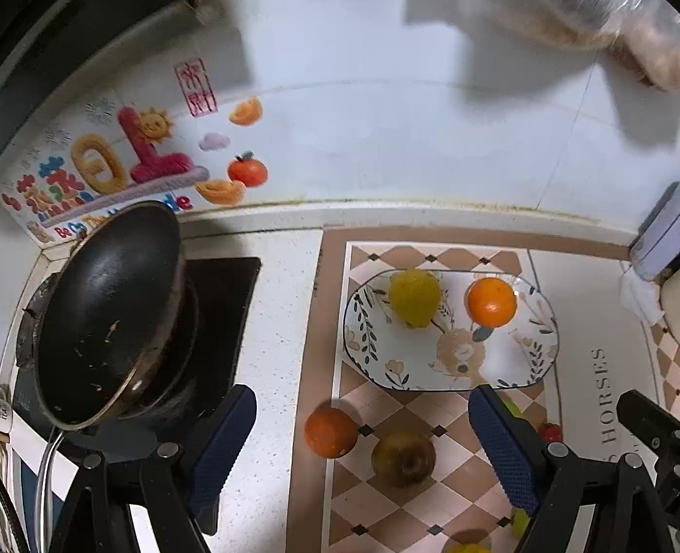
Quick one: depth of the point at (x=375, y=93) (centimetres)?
29.4 cm.
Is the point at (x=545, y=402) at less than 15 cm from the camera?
No.
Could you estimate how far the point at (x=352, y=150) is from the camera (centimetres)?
36.9 cm.
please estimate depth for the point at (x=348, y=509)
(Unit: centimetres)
25.3 cm.
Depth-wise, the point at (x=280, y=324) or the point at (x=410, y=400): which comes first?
The point at (x=410, y=400).
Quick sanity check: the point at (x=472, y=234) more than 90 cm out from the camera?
No.
